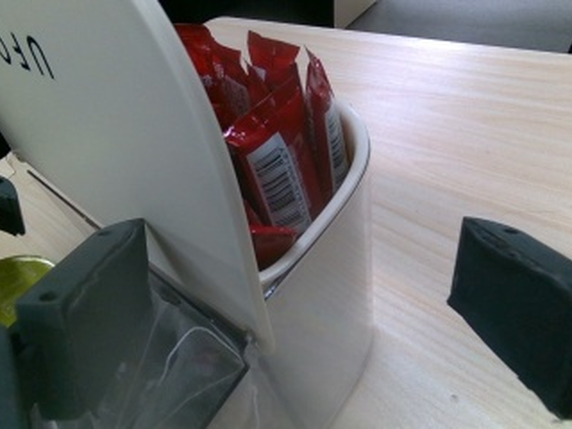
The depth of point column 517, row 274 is 8 centimeters.
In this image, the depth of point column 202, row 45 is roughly 15 centimeters.
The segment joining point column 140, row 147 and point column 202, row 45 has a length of 10 centimeters.
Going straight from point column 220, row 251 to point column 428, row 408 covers 17 centimeters.
